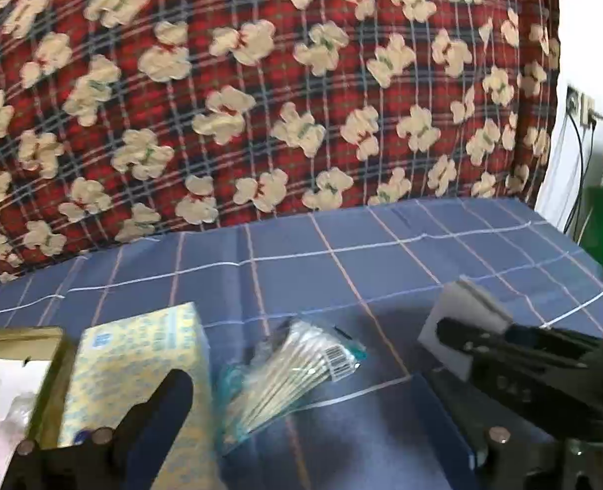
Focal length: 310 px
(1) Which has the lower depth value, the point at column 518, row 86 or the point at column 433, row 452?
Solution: the point at column 433, row 452
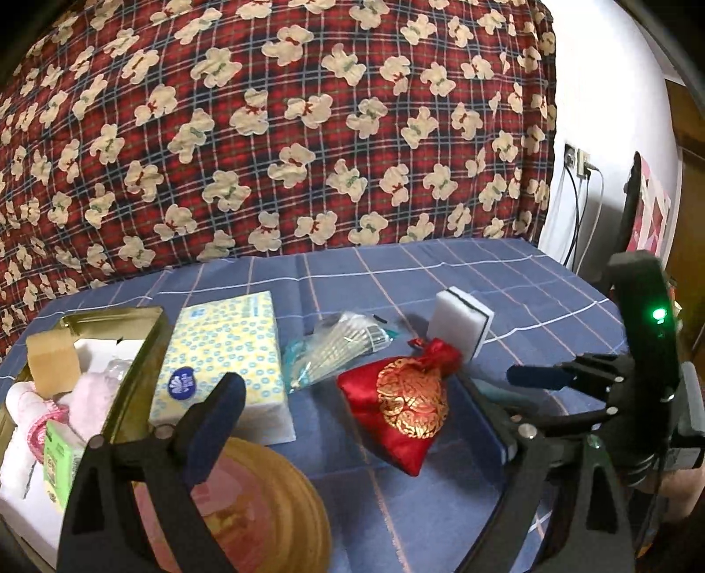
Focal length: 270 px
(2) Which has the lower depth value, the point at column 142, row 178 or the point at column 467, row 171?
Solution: the point at column 142, row 178
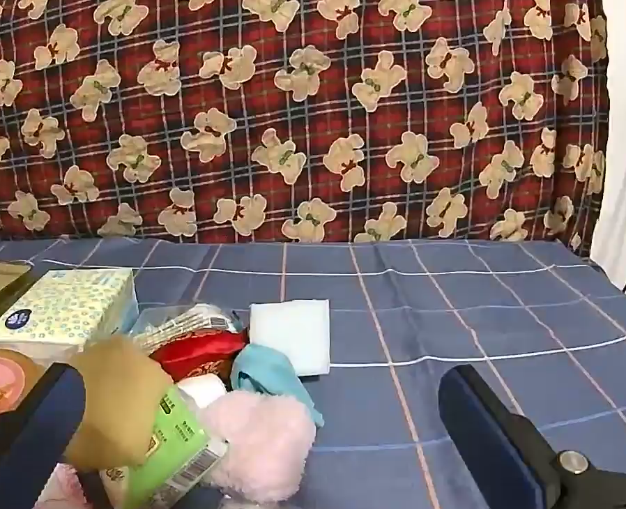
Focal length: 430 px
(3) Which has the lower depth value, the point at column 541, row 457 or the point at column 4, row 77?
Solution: the point at column 541, row 457
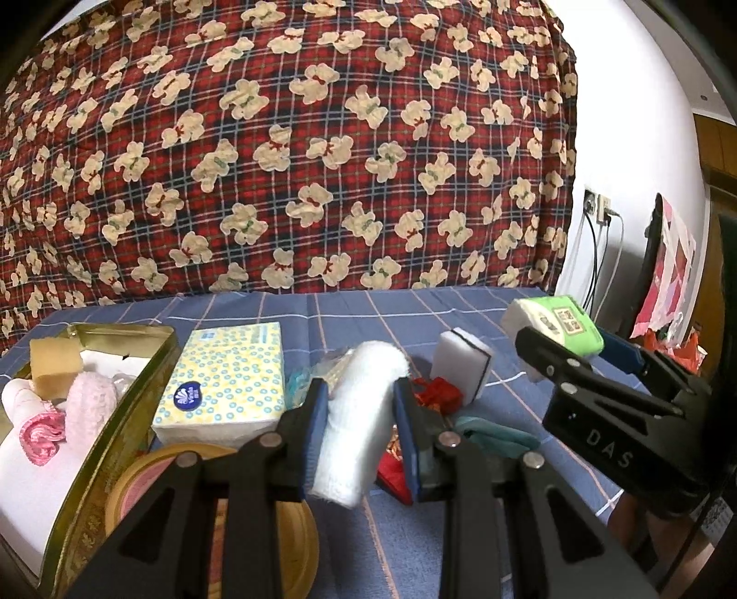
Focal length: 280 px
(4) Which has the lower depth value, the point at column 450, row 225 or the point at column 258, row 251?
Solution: the point at column 258, row 251
